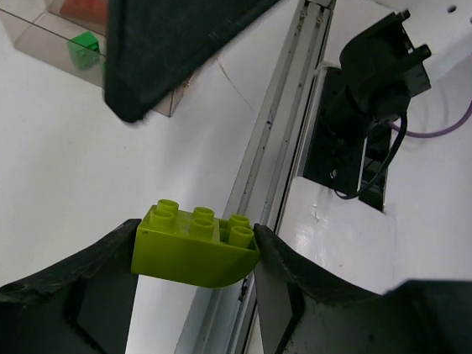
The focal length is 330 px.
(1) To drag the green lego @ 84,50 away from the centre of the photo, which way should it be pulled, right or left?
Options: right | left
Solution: left
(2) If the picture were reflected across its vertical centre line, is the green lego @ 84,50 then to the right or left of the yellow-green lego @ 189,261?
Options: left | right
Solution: right
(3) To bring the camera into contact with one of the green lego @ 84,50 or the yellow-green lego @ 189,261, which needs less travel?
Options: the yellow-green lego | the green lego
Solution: the yellow-green lego
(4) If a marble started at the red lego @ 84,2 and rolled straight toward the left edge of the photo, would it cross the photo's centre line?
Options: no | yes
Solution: no
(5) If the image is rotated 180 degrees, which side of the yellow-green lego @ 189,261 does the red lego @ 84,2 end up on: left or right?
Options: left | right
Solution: right
